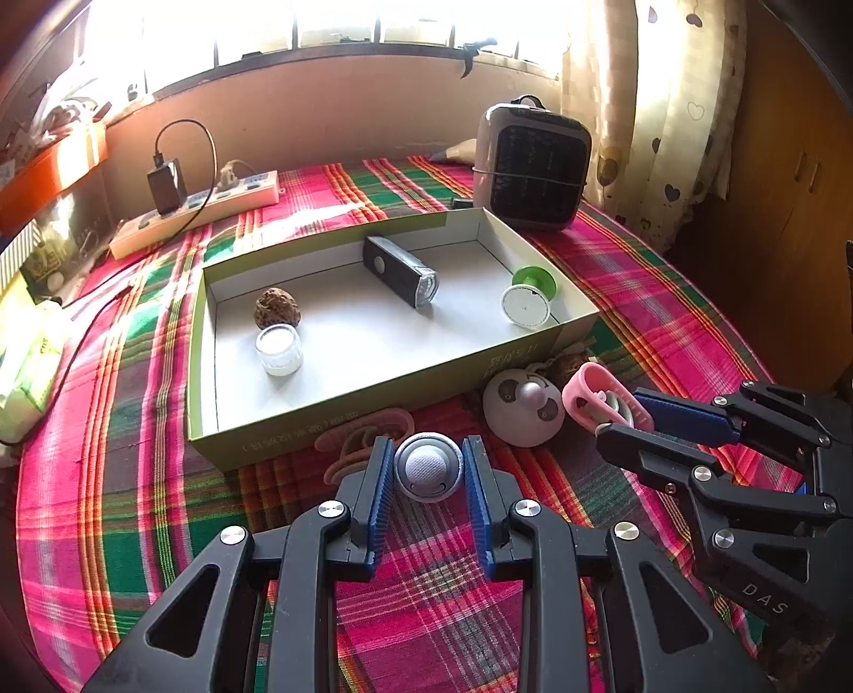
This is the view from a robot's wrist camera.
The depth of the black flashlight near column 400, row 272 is 218 millimetres.
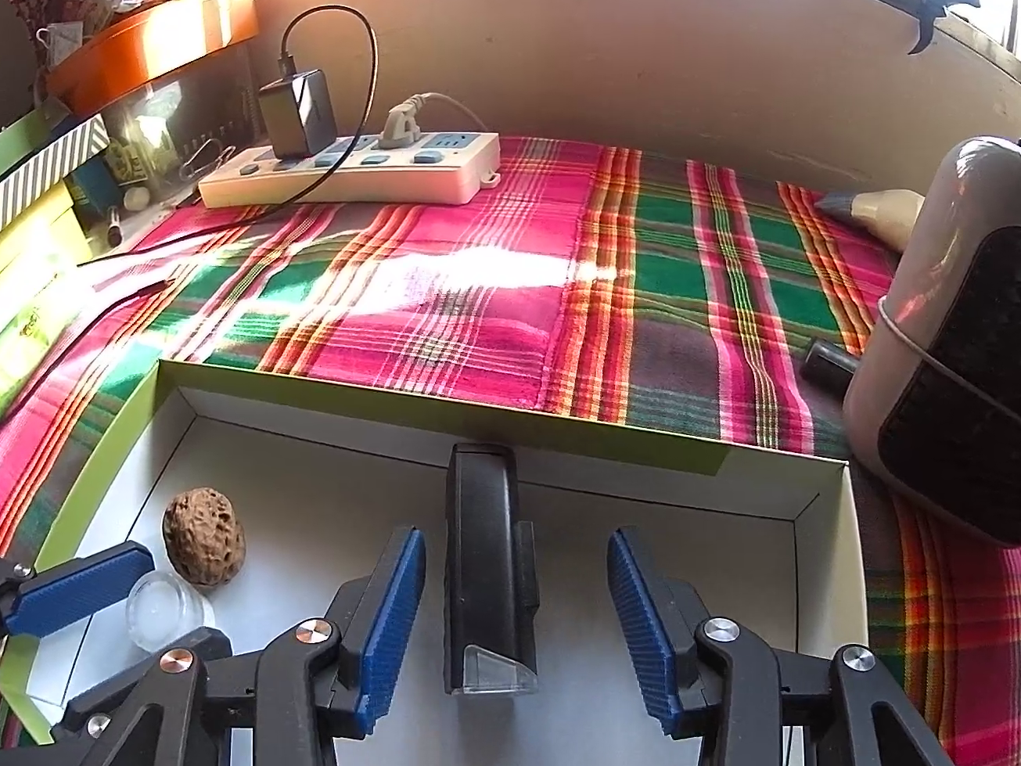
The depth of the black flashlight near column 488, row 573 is 108 millimetres.
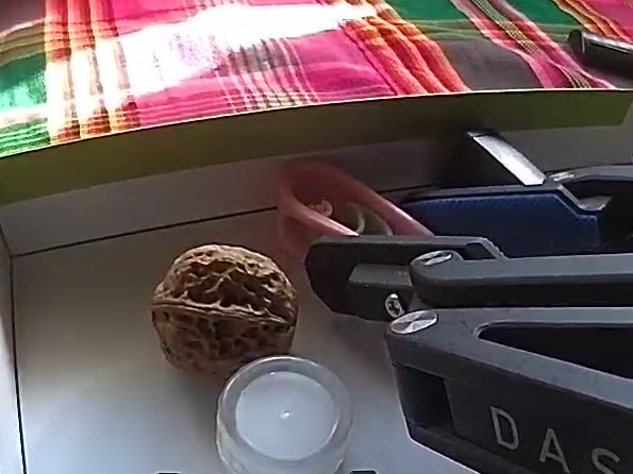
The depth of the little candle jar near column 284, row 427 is 127 millimetres.
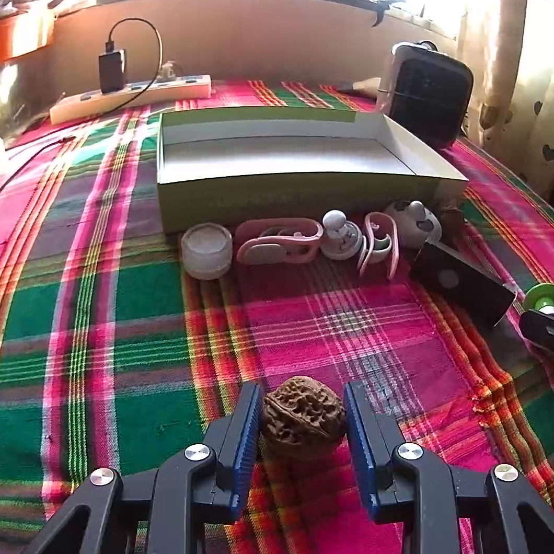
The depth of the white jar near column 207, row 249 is 156 millimetres.
